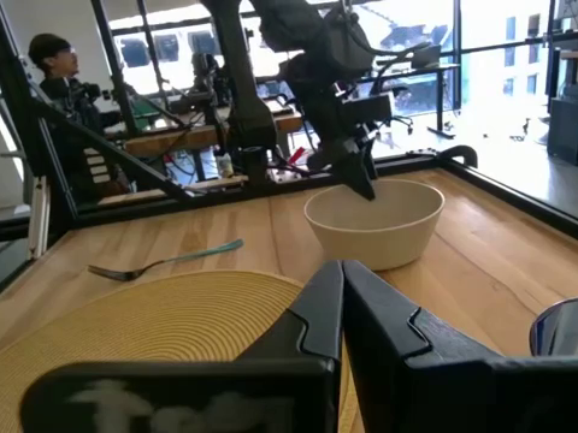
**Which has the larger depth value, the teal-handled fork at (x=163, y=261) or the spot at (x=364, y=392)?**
I'd go with the teal-handled fork at (x=163, y=261).

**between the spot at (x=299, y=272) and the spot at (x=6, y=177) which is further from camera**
That's the spot at (x=6, y=177).

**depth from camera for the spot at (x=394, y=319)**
Approximately 7.1 centimetres.

